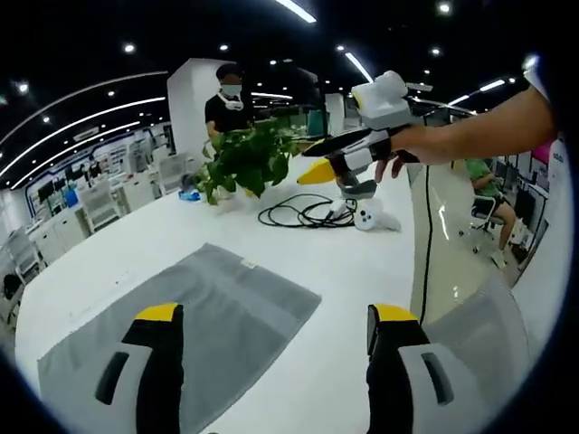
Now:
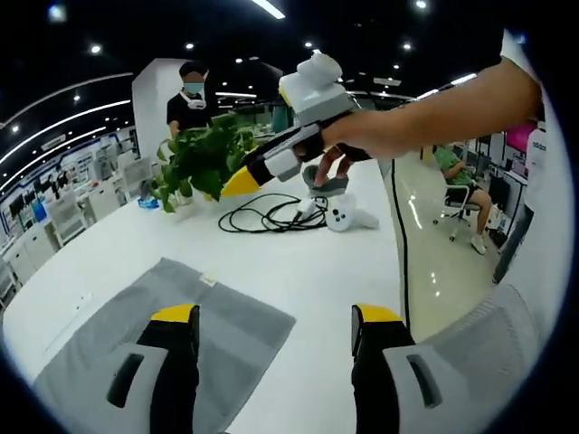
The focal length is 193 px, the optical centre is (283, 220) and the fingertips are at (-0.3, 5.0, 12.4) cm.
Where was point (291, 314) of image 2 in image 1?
[318, 294]
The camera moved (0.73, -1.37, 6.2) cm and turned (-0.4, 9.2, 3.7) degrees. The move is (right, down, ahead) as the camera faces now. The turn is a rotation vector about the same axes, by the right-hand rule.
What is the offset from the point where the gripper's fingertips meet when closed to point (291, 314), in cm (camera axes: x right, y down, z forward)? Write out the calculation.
Same point in image 1: (318, 294)
Lens distortion: too large to triangulate
Depth by eye ~ 26.4 cm
Right of the camera ~ 1.2 cm
Down from the camera ~ 14.0 cm
From the fingertips = (right, down, depth) - fingertips = (1.2, 14.0, 26.4) - (-0.3, 5.0, 12.4) = (1.5, 9.0, 14.0) cm
Between the fingers? no
